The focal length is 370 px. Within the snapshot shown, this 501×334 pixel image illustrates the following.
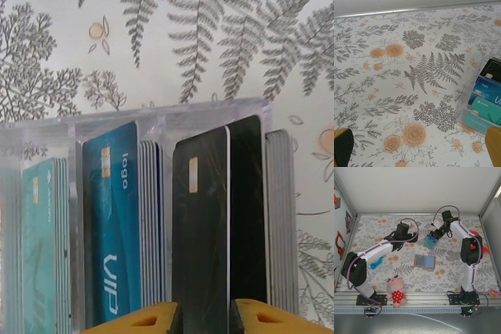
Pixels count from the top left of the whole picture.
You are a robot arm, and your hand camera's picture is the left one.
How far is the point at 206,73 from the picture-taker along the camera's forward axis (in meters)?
0.178

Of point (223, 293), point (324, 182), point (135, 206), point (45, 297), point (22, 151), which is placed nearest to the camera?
point (223, 293)

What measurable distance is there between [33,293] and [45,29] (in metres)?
0.127

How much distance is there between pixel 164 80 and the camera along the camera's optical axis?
7.16 inches

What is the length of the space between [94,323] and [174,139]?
0.241 ft

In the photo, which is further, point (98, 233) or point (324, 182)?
point (324, 182)

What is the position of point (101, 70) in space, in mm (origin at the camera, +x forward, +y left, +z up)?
(188, 31, 47)

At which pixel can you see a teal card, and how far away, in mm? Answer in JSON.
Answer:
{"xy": [43, 241], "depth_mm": 144}

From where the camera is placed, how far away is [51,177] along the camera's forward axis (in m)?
0.138

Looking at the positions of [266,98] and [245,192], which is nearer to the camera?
[245,192]

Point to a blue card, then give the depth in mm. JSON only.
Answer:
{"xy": [114, 222], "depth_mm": 130}

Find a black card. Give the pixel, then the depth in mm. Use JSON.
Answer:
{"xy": [202, 222], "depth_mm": 101}

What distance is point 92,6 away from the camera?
192 mm

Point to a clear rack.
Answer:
[127,118]

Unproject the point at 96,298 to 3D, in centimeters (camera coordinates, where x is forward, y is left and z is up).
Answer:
(13.7, 2.6, -4.8)

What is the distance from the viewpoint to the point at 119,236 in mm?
127

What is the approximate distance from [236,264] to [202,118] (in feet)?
0.161

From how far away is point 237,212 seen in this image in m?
0.100

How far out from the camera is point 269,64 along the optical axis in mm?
173

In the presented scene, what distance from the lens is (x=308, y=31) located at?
171 mm

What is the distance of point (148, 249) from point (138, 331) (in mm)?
41
